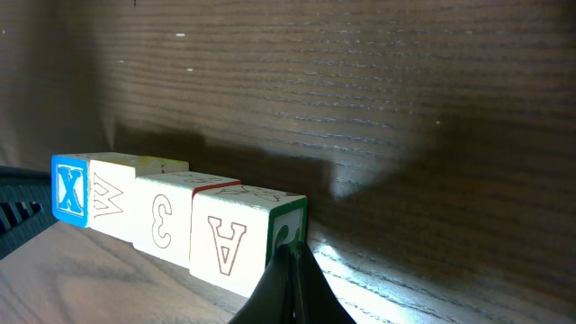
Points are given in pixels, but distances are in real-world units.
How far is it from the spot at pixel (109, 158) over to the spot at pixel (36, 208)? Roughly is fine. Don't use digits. Six centimetres.
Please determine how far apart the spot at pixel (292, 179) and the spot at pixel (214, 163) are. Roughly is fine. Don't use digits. Four centimetres.
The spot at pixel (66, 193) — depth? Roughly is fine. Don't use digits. Thirteen centimetres.
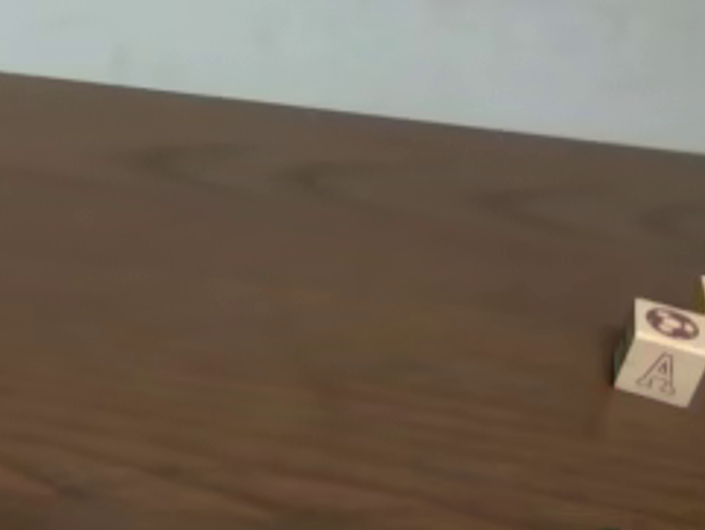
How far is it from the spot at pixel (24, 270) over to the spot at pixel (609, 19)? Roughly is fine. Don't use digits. Thirty-nine centimetres.
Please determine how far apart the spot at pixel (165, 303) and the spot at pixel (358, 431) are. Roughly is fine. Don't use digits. Eleven centimetres.
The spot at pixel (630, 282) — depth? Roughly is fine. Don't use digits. Fifty centimetres.
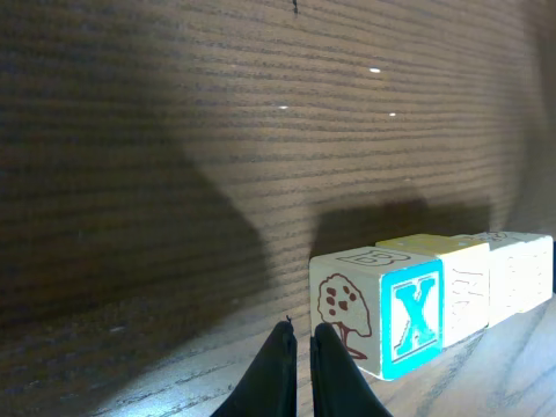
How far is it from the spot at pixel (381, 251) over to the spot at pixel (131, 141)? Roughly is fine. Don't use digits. Eight centimetres.
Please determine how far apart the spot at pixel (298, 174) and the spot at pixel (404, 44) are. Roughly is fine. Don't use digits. Seven centimetres.
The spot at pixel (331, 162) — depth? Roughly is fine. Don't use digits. Thirteen centimetres.
